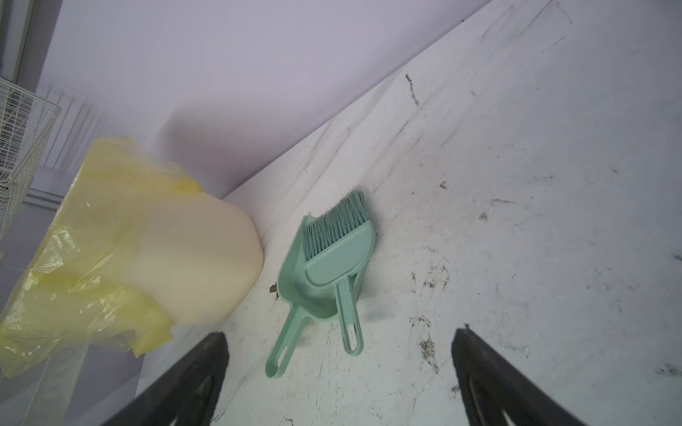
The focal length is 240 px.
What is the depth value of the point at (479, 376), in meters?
0.078

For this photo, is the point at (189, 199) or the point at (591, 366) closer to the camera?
point at (591, 366)

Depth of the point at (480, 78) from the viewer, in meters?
0.303

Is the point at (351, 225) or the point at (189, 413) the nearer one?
point at (189, 413)

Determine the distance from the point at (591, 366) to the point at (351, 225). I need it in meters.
0.244

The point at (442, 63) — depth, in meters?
0.347

